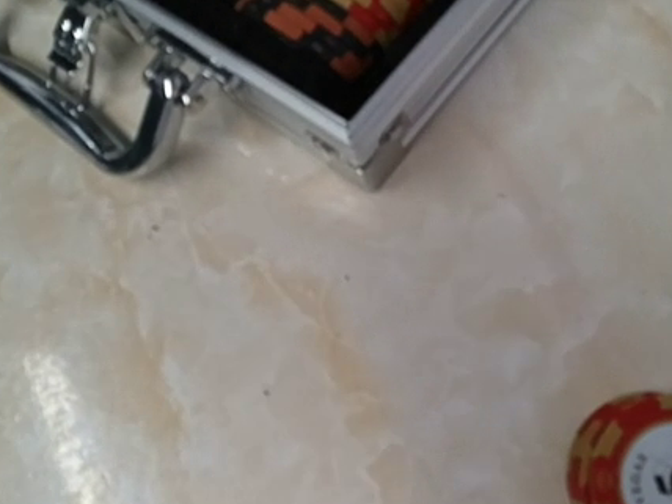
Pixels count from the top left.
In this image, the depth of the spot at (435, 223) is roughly 21.5 centimetres.
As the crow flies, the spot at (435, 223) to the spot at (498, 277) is 2.3 centimetres.
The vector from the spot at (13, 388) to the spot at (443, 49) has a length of 15.3 centimetres.
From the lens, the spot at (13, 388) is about 22.2 centimetres away.
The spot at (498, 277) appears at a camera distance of 20.6 centimetres.
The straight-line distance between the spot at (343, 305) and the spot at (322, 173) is 3.9 centimetres.
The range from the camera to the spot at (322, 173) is 22.6 centimetres.
